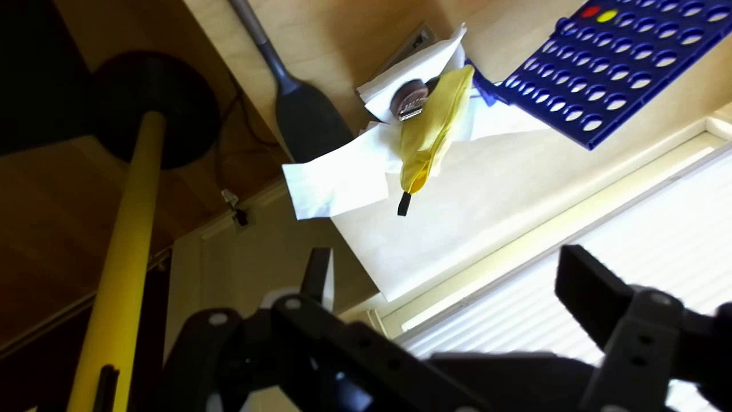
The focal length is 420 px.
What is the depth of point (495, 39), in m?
0.654
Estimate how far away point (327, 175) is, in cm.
63.6
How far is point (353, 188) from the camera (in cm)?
69.1
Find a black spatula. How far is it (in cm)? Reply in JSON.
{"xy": [313, 127], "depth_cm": 59.9}
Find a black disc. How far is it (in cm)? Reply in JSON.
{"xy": [143, 82], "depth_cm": 116.6}
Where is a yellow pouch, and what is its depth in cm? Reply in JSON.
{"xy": [428, 130], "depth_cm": 63.2}
